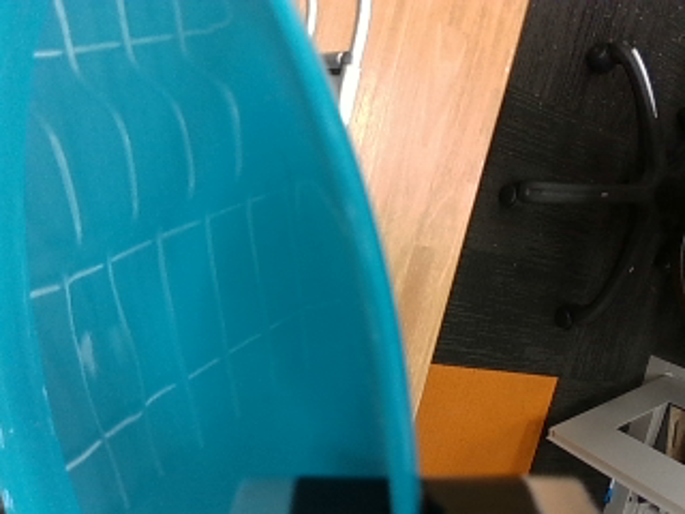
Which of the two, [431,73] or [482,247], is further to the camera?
[482,247]

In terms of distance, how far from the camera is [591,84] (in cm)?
144.3

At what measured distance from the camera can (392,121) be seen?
0.38 meters

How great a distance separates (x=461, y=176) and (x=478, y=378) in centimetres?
115.1

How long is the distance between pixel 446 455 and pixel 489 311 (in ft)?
1.12

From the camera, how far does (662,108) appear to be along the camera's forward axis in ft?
5.18

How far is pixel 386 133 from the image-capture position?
37.7 cm

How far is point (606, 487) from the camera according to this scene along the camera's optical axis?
5.979 feet

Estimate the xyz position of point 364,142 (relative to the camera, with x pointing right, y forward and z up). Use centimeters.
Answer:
(0.7, 37.1, 6.5)

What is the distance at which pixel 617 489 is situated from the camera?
5.980ft

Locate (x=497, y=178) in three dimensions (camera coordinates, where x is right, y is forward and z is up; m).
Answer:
(0.303, 1.377, 0.163)

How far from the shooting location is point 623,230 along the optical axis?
1.61 metres

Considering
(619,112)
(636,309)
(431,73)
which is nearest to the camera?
(431,73)

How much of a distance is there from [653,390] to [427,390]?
2.327ft

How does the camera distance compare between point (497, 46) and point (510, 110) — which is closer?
point (497, 46)

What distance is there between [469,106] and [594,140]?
119.4 centimetres

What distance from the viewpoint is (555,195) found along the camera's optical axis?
4.325 feet

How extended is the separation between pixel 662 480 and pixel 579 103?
0.85 m

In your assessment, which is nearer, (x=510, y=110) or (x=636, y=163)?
(x=510, y=110)

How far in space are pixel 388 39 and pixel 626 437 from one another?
4.803 feet

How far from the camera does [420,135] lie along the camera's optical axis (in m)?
0.39

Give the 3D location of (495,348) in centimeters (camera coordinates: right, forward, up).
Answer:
(32.5, 150.0, -21.0)

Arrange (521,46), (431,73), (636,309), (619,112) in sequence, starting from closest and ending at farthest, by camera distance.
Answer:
(431,73)
(521,46)
(619,112)
(636,309)
